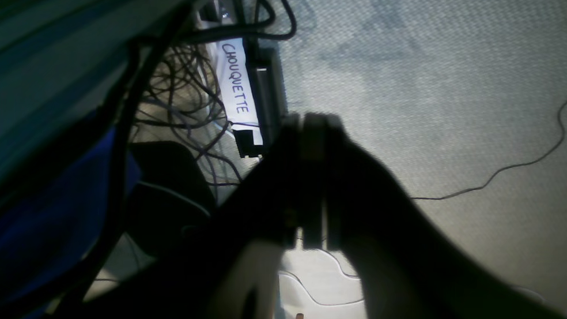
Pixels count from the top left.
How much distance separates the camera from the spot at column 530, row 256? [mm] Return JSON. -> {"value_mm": 938}
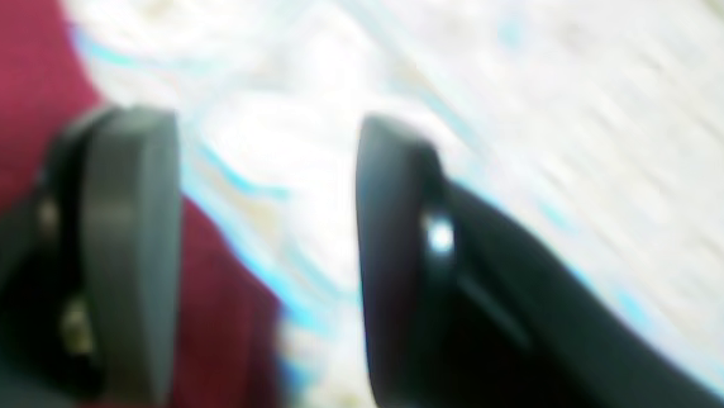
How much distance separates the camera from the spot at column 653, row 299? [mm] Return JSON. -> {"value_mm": 253}
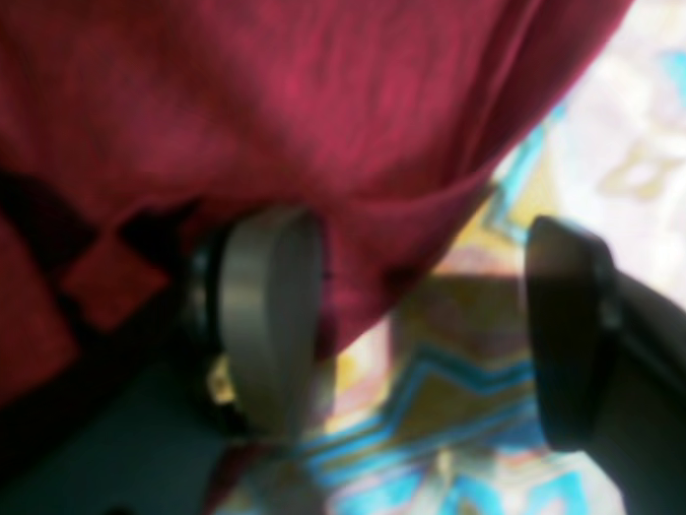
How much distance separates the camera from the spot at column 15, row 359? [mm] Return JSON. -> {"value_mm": 108}
